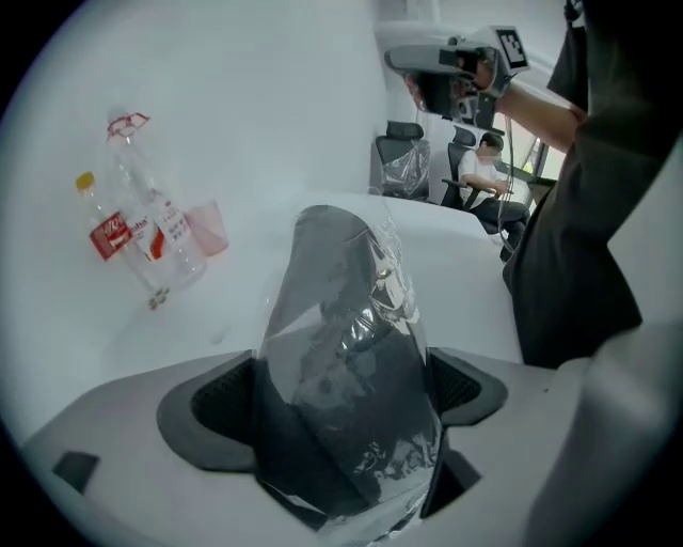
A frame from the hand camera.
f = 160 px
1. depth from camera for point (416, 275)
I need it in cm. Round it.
It's roughly 22 centimetres from the lens.
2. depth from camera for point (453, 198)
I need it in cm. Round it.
It's roughly 116 centimetres from the lens.
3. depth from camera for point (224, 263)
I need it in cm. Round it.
It's roughly 27 centimetres from the lens.
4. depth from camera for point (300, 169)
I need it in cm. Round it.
It's roughly 52 centimetres from the lens.
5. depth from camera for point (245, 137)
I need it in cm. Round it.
It's roughly 29 centimetres from the lens.
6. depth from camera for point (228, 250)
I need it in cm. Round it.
It's roughly 30 centimetres from the lens.
